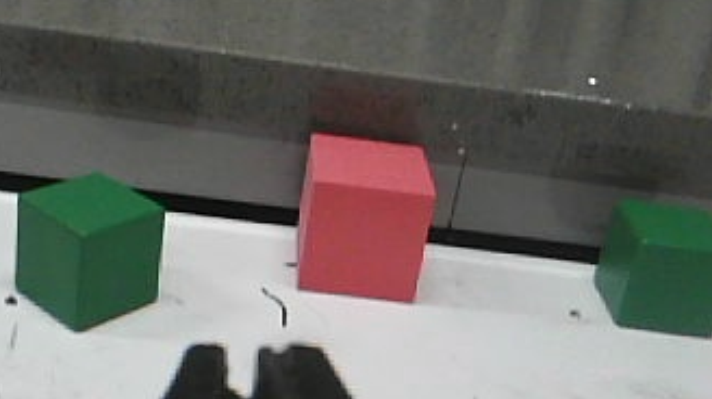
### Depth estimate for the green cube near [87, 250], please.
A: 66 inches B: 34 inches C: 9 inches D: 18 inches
D: 18 inches

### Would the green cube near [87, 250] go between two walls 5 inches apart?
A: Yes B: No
A: Yes

